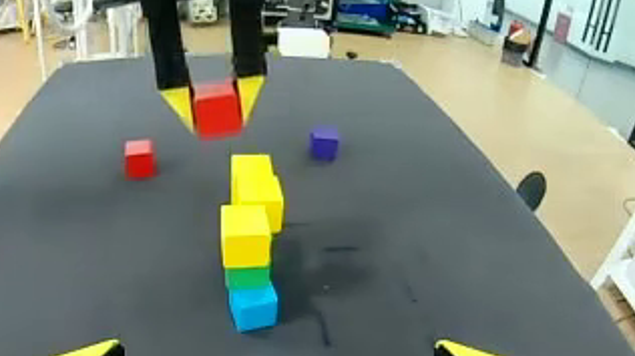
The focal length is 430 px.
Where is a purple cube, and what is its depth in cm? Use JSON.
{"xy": [324, 141], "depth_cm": 49.6}
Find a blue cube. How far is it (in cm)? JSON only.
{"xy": [252, 304], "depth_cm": 29.2}
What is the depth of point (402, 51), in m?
3.554
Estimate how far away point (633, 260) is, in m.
1.184
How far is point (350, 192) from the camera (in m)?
0.464
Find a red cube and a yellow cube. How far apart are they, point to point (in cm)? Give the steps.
Red cube: pixel (216, 103), depth ≈ 27.7 cm
Yellow cube: pixel (244, 224), depth ≈ 27.0 cm
Offset in the image plane ≈ 8.2 cm
Depth offset = 27.7 - 27.0 = 0.7 cm
Distance = sqrt(offset in the image plane^2 + depth offset^2) = sqrt(8.2^2 + 0.7^2) = 8.2 cm
